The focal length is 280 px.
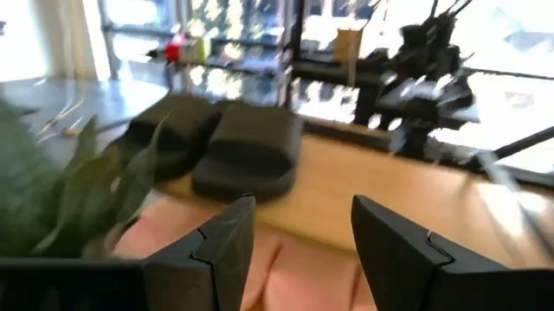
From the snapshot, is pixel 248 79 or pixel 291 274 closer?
pixel 291 274

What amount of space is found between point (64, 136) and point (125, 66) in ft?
5.158

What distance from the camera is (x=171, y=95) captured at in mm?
328

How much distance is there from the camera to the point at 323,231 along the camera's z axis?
0.232 meters

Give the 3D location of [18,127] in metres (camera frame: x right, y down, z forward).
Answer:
(-0.203, -0.025, 0.216)

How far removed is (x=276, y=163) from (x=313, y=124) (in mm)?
599

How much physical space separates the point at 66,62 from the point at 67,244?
4.424 m

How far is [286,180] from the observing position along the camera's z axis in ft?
0.866

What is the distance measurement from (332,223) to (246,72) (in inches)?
99.65

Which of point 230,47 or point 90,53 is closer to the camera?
point 230,47

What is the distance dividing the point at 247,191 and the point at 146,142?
12.5 cm

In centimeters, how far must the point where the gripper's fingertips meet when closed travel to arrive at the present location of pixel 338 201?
16.9

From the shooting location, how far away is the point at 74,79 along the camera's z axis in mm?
3690

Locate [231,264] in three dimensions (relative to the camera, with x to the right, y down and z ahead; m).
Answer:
(-0.012, 0.027, 0.072)

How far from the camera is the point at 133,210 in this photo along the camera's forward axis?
22.5 centimetres

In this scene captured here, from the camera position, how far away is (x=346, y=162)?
1.113 feet

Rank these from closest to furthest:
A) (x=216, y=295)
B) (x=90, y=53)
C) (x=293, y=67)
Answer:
1. (x=216, y=295)
2. (x=293, y=67)
3. (x=90, y=53)

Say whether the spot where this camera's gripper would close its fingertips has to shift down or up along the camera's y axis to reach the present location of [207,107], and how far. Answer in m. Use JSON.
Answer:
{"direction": "up", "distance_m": 0.078}

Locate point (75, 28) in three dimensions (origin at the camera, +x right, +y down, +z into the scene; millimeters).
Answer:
(-2553, -1640, 3471)

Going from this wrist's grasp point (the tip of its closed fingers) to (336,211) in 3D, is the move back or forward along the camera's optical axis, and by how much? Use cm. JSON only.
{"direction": "forward", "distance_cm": 14.7}

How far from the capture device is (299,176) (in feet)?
1.000

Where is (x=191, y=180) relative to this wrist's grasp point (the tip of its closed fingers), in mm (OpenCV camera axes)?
(-90, 0, 145)

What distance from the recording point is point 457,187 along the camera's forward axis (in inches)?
12.14

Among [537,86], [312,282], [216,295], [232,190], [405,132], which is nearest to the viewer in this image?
[216,295]

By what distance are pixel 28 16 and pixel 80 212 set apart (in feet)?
14.254

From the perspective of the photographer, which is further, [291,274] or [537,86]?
[537,86]

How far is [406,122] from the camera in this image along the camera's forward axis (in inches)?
29.14
